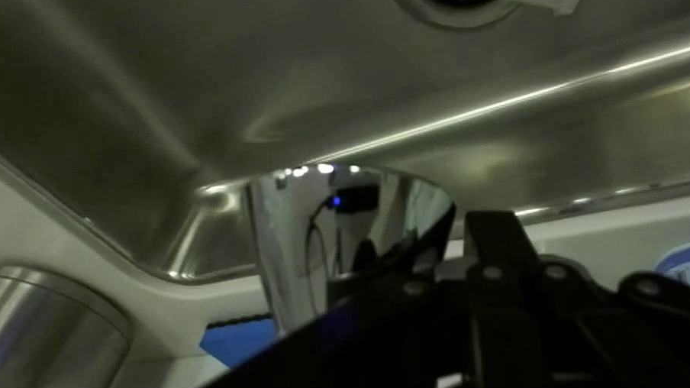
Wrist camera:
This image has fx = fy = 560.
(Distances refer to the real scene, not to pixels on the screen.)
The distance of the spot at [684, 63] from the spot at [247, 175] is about 0.39m.
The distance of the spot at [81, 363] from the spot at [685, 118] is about 0.54m.
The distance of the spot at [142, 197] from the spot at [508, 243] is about 0.47m.
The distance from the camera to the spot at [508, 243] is 0.14m.
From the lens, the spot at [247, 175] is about 0.57m away.
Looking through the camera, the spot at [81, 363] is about 0.54m away.
